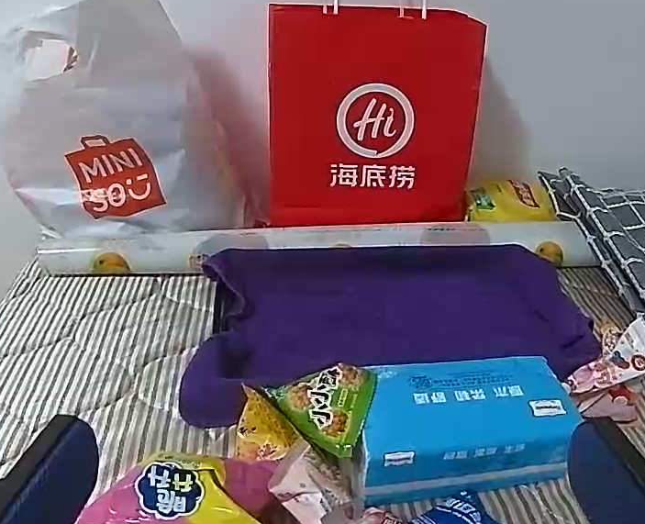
(1) What is the distance between the camera and point (380,503)?
A: 34.7cm
B: 21.4cm
C: 56.3cm
D: 91.4cm
Solution: A: 34.7cm
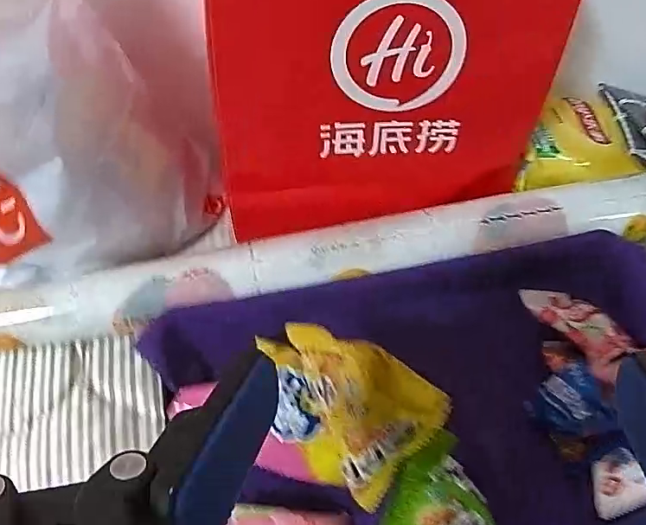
(2) What is the distance between the camera and point (637,236)?
A: 25.6cm
B: 38.4cm
Solution: B: 38.4cm
